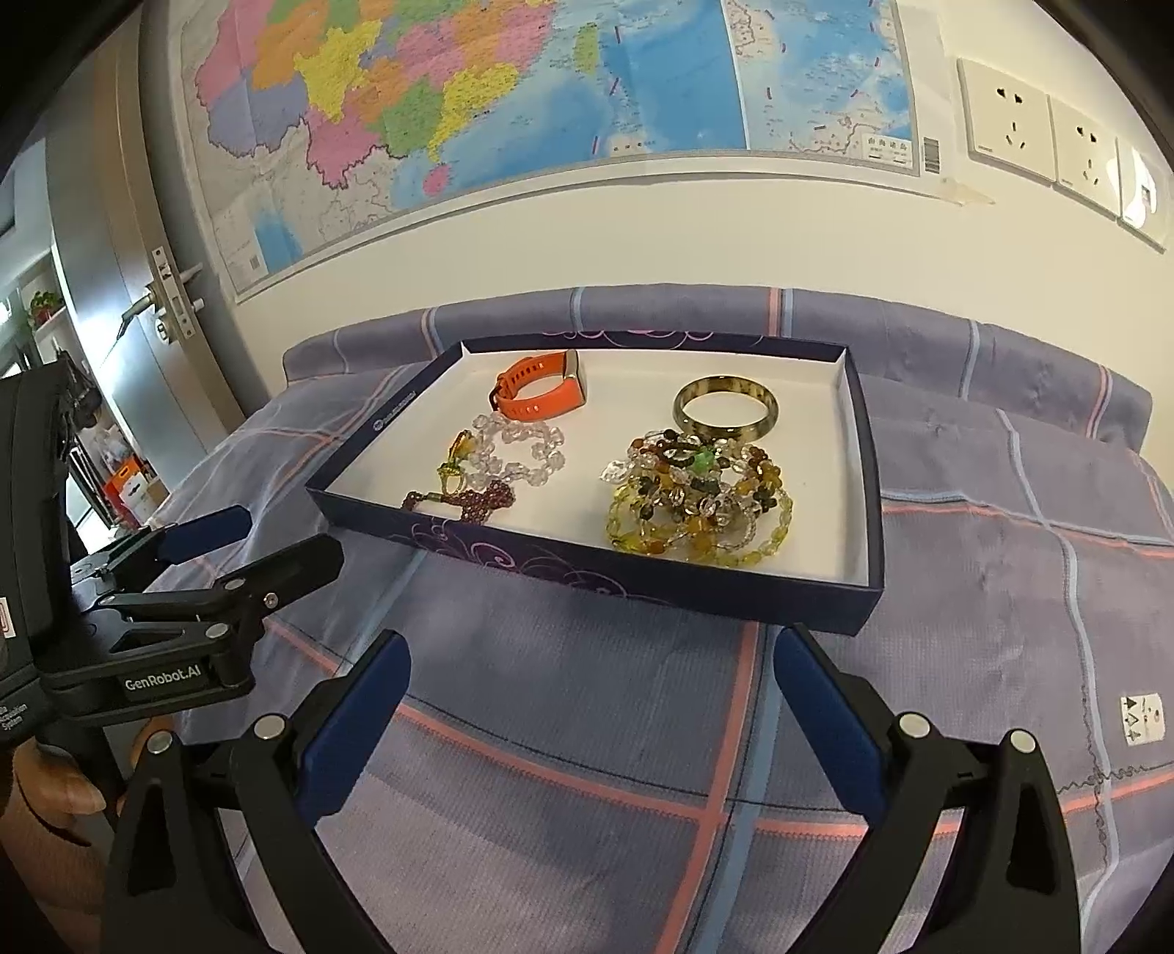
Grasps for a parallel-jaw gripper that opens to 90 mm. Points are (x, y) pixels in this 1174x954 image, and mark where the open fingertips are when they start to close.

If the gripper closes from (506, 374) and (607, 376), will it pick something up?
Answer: Yes

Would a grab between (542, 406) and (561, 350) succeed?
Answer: No

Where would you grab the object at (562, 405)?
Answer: [[484, 406], [599, 398]]

